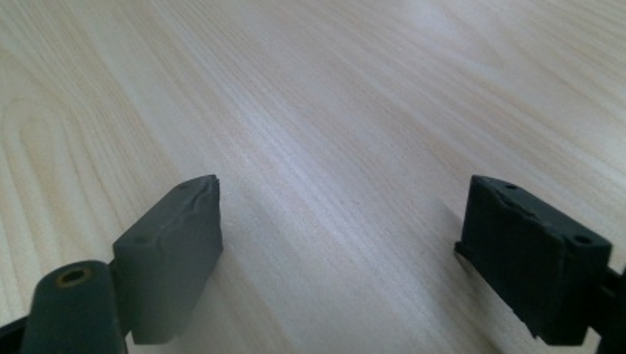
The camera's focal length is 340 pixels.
**Which is at less depth: the spot at 588,36 or the spot at 588,141? Return JSON.**
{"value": "spot at 588,141"}

**Which of the spot at 602,125 and the spot at 34,22 is at the front, depth-wise? Return JSON.**
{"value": "spot at 602,125"}

**Which has the lower depth value, the spot at 257,197 or the spot at 316,62? Return JSON.**
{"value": "spot at 257,197"}

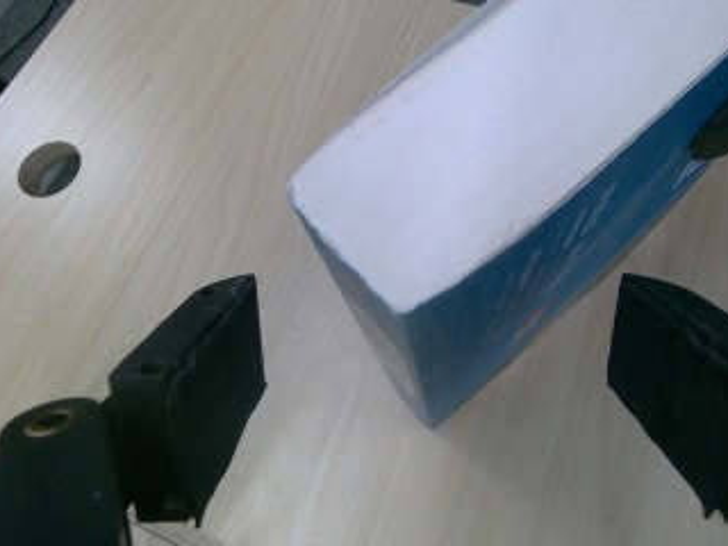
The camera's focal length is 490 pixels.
**Which is at less depth: the spot at 708,337 or the spot at 365,506? Return JSON.**
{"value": "spot at 708,337"}

**Which has the lower depth value, the spot at 226,412 or the spot at 387,515? Return JSON.**
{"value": "spot at 226,412"}

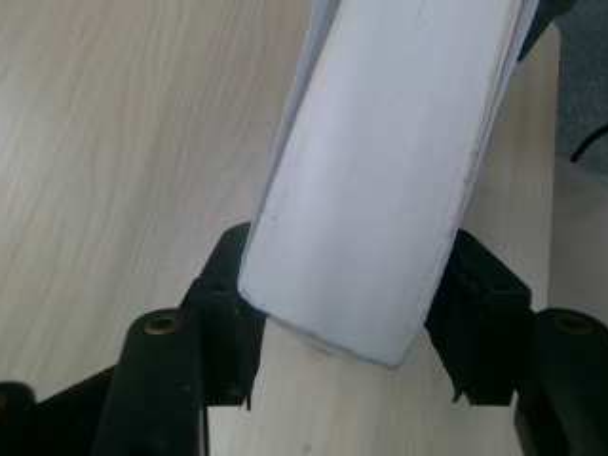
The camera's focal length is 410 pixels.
**Which is at less depth: the spot at 605,282 or the spot at 40,382? Return JSON.**
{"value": "spot at 40,382"}

**Which has the lower depth value, the spot at 331,107 or the spot at 447,380? Return JSON.**
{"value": "spot at 331,107"}

